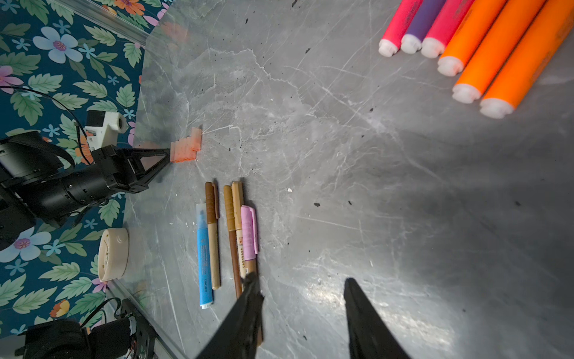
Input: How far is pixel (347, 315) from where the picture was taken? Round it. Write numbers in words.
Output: Seven centimetres
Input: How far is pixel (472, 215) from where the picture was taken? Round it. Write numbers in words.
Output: Twelve centimetres
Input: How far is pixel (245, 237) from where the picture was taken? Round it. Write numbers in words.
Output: Twenty-three centimetres
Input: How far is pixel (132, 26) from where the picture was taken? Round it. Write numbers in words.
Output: Sixty-six centimetres
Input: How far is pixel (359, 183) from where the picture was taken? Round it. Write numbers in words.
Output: Seventeen centimetres
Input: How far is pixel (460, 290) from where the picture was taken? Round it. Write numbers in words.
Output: Twelve centimetres
